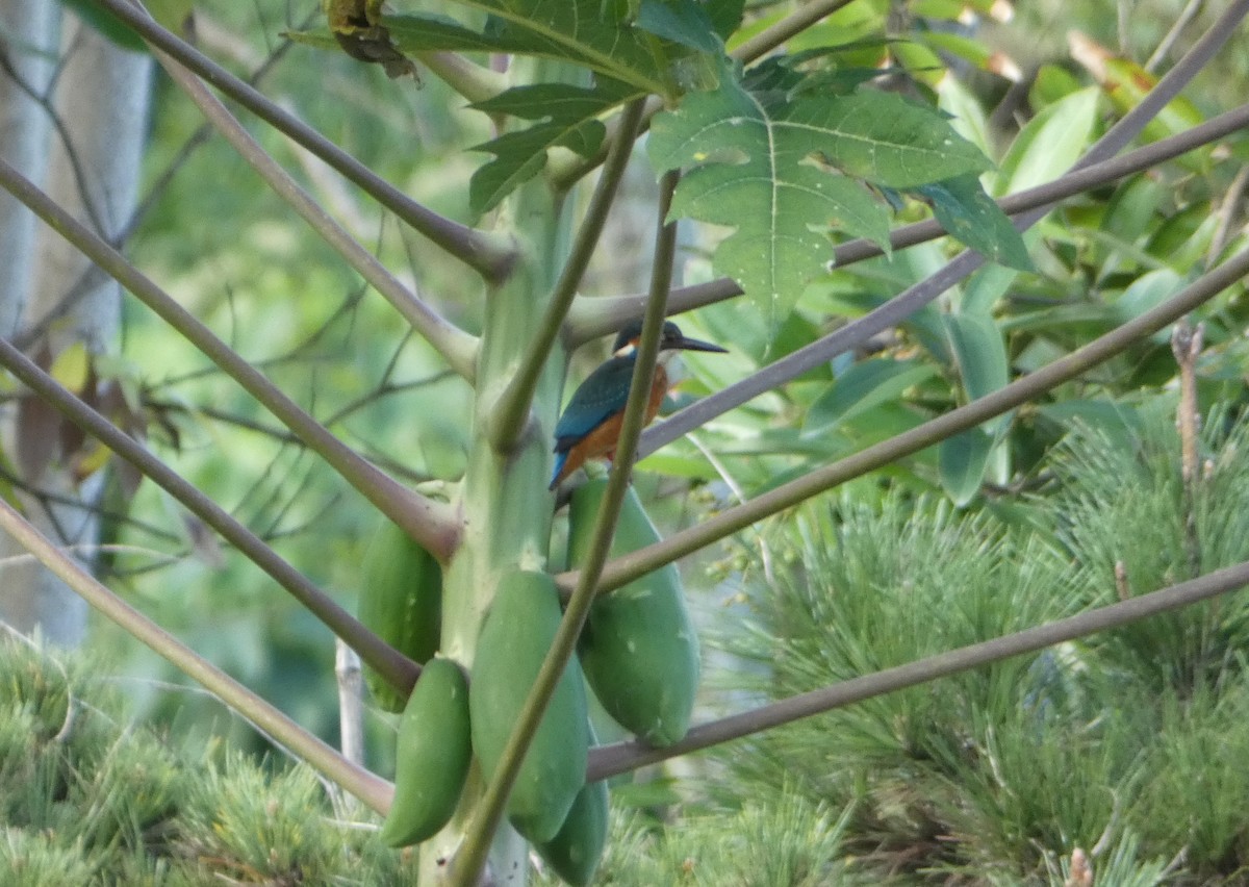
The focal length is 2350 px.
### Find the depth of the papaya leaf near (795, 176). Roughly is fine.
approximately 1.5m

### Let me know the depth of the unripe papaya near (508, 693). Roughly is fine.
approximately 1.9m

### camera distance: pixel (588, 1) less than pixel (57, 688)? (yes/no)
yes

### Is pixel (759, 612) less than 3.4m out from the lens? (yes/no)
yes

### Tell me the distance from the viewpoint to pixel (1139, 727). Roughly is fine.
approximately 2.1m

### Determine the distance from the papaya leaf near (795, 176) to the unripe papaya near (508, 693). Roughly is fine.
approximately 0.6m

